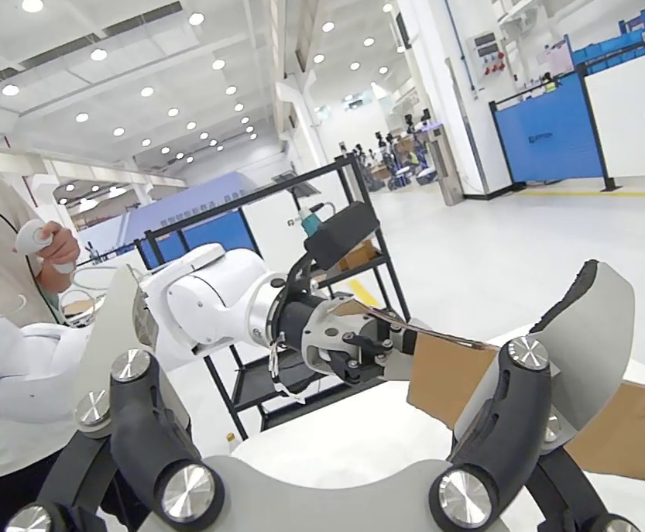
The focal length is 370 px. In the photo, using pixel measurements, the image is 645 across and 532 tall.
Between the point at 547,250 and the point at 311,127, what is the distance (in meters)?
3.875

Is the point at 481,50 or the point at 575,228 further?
the point at 481,50

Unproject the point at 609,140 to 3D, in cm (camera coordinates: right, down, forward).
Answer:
(244.0, -105.9, 293.7)

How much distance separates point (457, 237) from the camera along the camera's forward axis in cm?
354.3

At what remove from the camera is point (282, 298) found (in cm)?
35.7

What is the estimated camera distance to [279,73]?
551.5 cm

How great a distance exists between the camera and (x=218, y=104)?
588.7 centimetres

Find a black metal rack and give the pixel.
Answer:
(364, 190)

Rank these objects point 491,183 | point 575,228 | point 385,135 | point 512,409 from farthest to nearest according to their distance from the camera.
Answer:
1. point 385,135
2. point 491,183
3. point 575,228
4. point 512,409

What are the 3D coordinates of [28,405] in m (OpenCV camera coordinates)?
(-0.375, 0.177, 0.489)

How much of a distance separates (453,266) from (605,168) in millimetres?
1729

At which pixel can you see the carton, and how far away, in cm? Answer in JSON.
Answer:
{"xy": [441, 378], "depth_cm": 27.4}

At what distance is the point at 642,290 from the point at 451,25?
2980 millimetres

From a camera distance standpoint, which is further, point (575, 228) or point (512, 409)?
point (575, 228)

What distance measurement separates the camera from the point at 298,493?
2.48 inches

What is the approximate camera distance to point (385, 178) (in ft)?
17.805

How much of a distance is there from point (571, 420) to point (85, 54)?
563.8 cm

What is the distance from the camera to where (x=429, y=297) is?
2564 mm

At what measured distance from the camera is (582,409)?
7.8 centimetres
